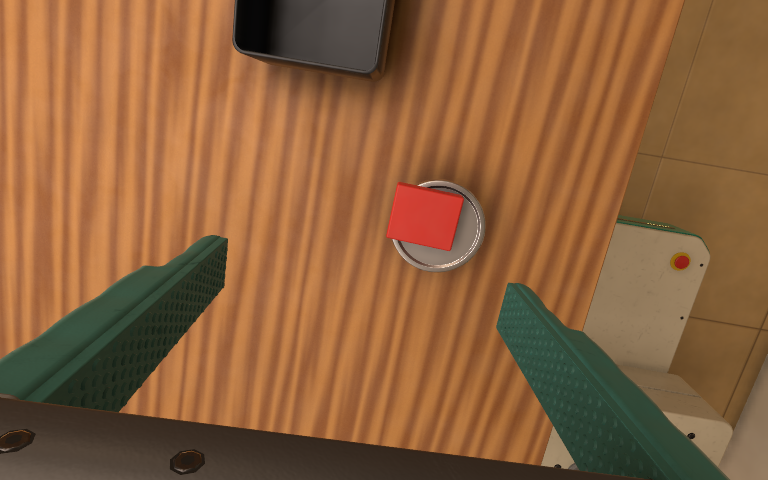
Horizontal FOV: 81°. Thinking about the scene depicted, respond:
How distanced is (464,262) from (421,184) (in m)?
0.09

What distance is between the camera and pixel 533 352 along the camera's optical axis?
0.17 m

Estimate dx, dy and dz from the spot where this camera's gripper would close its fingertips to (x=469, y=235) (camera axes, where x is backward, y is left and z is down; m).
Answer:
(-0.209, -0.087, -0.025)

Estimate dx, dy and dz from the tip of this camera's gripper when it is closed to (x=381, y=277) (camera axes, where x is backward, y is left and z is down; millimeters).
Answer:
(-283, -5, 21)

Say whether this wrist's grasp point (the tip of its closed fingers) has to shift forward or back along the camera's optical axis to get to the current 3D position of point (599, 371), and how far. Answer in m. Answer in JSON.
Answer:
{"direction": "back", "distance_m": 0.071}

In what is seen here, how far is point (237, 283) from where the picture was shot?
1.649ft

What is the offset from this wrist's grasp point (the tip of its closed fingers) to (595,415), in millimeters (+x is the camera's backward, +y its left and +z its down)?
(82, -67, 29)

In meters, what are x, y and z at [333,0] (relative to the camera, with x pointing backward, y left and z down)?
(-0.419, 0.047, -0.225)

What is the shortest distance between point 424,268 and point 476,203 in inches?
3.07

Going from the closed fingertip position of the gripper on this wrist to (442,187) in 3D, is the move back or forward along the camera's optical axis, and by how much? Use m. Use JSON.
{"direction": "forward", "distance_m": 0.199}

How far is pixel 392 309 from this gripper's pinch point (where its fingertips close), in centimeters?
29.8

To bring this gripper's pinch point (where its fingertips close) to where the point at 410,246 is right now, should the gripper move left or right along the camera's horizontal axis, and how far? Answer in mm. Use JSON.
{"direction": "right", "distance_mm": 33}

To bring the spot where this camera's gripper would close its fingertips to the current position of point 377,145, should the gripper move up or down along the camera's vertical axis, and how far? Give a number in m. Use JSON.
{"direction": "up", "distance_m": 0.117}

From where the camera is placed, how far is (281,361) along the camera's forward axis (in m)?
0.53

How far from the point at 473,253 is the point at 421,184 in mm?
82

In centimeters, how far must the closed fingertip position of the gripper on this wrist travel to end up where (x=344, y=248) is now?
27.9

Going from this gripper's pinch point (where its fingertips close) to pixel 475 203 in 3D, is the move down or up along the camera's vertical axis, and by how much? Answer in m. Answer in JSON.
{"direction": "up", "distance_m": 0.054}

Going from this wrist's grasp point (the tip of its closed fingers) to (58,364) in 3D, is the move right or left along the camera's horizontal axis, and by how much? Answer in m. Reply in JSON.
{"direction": "left", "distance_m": 0.062}

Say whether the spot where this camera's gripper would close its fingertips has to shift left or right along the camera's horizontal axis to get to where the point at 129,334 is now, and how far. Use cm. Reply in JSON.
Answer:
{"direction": "left", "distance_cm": 5.9}

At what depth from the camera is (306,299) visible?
1.649 ft
